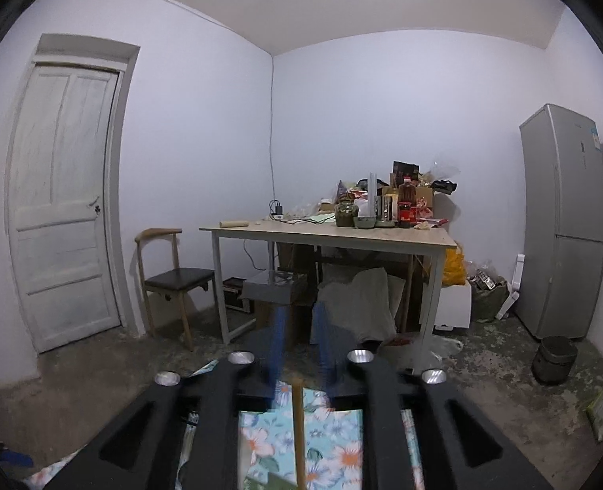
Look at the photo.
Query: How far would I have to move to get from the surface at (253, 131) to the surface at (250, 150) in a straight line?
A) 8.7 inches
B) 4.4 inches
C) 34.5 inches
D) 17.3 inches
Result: A)
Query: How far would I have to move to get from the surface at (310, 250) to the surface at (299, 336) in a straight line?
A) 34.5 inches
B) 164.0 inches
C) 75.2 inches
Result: A)
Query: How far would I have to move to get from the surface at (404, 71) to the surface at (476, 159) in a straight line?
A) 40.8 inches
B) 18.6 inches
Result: A)
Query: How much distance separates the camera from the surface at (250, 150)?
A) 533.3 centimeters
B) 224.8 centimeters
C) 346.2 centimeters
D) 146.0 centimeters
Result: B)
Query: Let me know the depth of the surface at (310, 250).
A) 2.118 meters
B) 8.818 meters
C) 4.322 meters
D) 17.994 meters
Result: A)
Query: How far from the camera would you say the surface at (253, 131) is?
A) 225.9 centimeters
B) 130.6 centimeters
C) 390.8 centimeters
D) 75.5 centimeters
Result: A)
